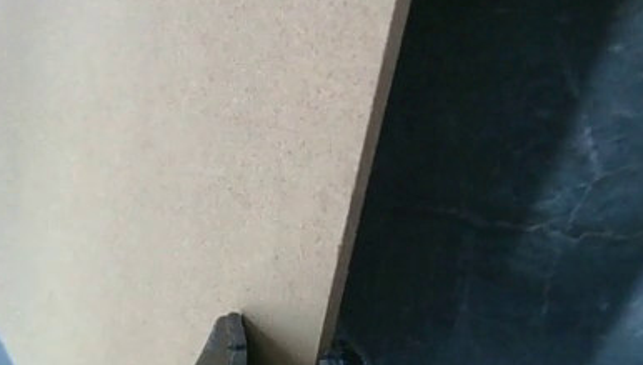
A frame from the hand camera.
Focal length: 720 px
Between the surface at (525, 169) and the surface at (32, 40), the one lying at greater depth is the surface at (32, 40).
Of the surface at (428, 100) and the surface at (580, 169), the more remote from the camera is the surface at (428, 100).
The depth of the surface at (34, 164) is 25.2 centimeters.
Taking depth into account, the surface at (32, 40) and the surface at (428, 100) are 15.6 centimeters apart.
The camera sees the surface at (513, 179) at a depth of 14.2 centimeters.
